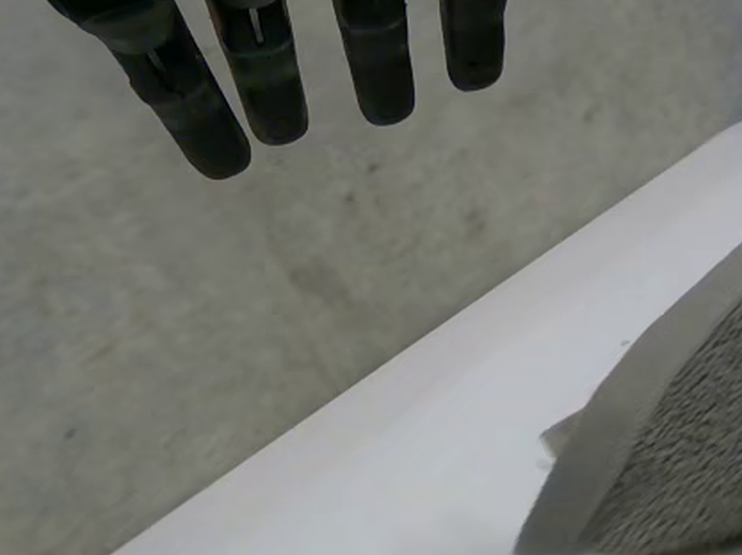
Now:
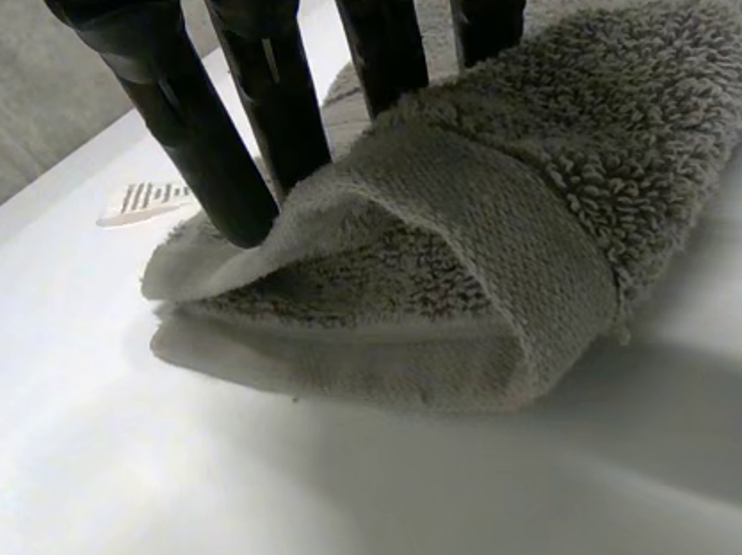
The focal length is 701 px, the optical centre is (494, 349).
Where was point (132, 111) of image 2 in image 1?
[428, 338]
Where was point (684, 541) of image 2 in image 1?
out of view
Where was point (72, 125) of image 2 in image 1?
[377, 348]
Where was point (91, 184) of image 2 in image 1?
[412, 414]
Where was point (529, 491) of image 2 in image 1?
out of view
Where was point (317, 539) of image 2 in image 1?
out of view
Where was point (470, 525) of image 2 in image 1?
out of view
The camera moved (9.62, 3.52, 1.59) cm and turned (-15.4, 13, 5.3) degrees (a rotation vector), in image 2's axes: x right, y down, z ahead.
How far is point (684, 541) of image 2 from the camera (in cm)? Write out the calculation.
In image 1: out of view, so can't triangulate
Estimated depth ≈ 16.9 cm
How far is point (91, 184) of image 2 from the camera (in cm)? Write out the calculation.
In image 1: (412, 414)
Lens distortion: small
Without the rotation = (412, 414) rotated by (15.4, -13, -5.3) degrees = (239, 238)
Disparity in x = 239 − 91 = 148 px
Pixels from centre = 239 − 494 = -255 px
Depth = (focal length × move right − pixels from centre × move ahead) ÷ disparity = (701 × 9.62 − (-255) × 1.59) ÷ 148 = (6743.62 − (-405.45)) ÷ 148 = 7149.07 ÷ 148 = 48.3 cm
